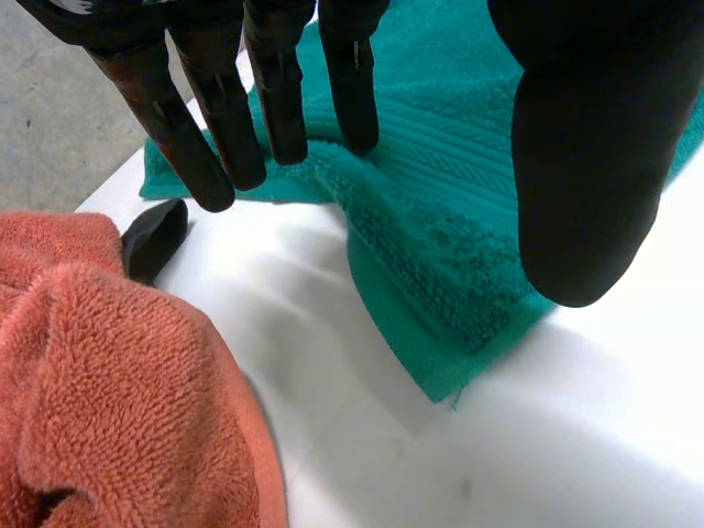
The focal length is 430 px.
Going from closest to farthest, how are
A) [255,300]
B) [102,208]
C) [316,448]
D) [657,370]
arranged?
[657,370]
[316,448]
[255,300]
[102,208]

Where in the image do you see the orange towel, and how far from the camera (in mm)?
[120, 396], 125 mm

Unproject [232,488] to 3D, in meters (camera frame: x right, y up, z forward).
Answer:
(-0.038, -0.071, 0.137)

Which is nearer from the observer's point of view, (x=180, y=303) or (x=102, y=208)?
(x=180, y=303)

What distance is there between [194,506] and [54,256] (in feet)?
0.492

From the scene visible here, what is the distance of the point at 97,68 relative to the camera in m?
0.537

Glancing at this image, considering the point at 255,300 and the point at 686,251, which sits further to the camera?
the point at 255,300

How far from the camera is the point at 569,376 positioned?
12.3cm

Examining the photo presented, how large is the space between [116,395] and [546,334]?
130mm

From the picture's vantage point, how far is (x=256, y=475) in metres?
0.144

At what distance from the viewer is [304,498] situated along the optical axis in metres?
0.141

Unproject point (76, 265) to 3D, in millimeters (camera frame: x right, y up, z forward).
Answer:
(-90, 1, 139)

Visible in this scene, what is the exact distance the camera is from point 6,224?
213 mm

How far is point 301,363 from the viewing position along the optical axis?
17.8cm

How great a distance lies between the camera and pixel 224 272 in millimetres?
249

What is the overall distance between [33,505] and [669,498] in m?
0.164

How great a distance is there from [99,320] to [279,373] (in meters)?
0.074

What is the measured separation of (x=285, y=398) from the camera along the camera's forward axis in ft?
0.561

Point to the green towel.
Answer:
(439, 253)
